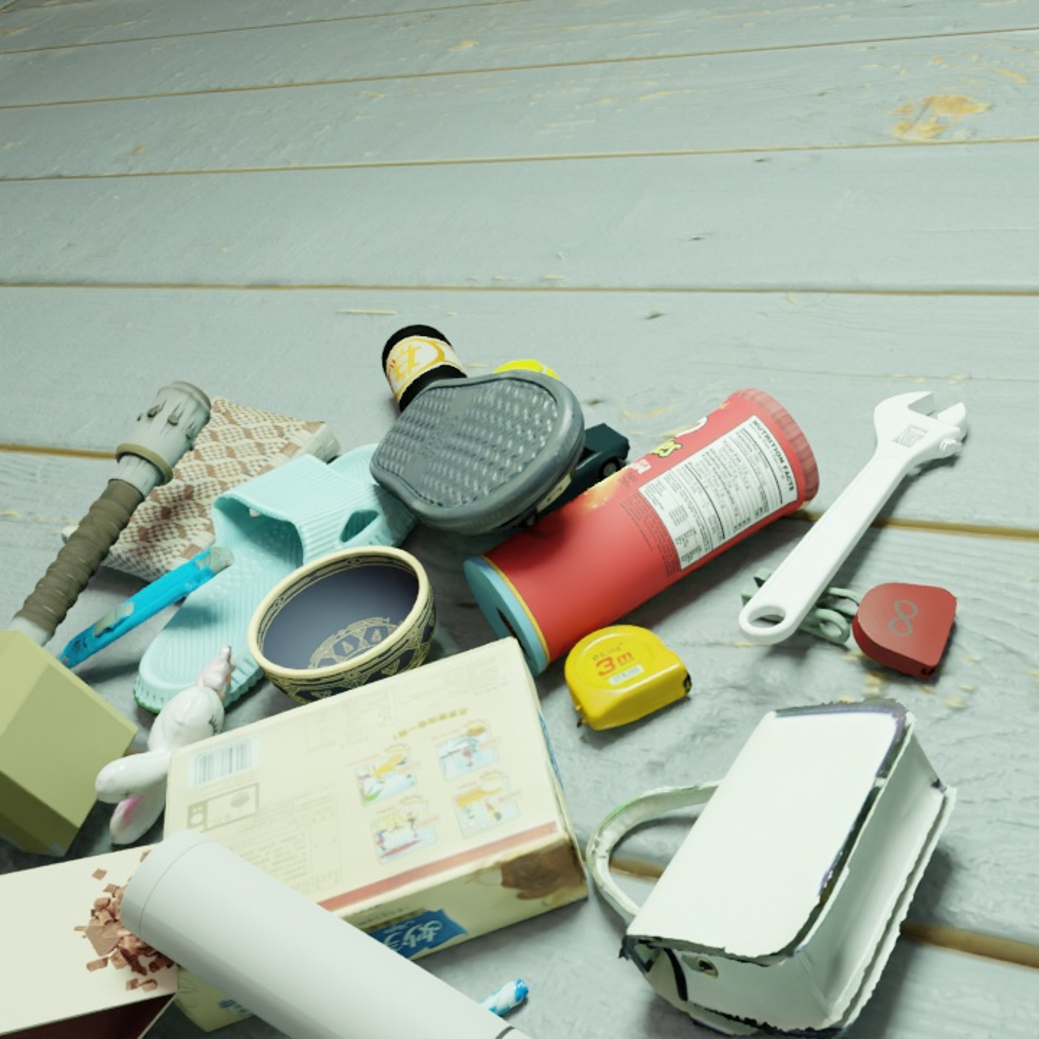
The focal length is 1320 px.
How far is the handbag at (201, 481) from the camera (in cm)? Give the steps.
Opposite edges: (111, 569), (324, 421)
Actual size across the view ≈ 19.7 cm
Size in the image = √((324 - 111)² + (569 - 421)²) = 259 px
Depth = focal length × actual size / size in the image = 1320 × 19.7 / 259 = 100.4 cm
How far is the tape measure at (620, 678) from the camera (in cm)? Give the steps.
Opposite edges: (572, 702), (681, 659)
Actual size across the view ≈ 6.7 cm
Size in the image = √((681 - 572)² + (702 - 659)²) = 117 px
Depth = focal length × actual size / size in the image = 1320 × 6.7 / 117 = 75.6 cm
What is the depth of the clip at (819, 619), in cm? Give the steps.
Opposite edges: (741, 592), (853, 619)
Actual size across the view ≈ 6.8 cm
Size in the image = √((853 - 741)² + (619 - 592)²) = 115 px
Depth = focal length × actual size / size in the image = 1320 × 6.8 / 115 = 78.1 cm
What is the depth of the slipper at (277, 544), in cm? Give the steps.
Opposite edges: (134, 684), (375, 448)
Actual size across the view ≈ 23.1 cm
Size in the image = √((375 - 134)² + (684 - 448)²) = 337 px
Depth = focal length × actual size / size in the image = 1320 × 23.1 / 337 = 90.5 cm
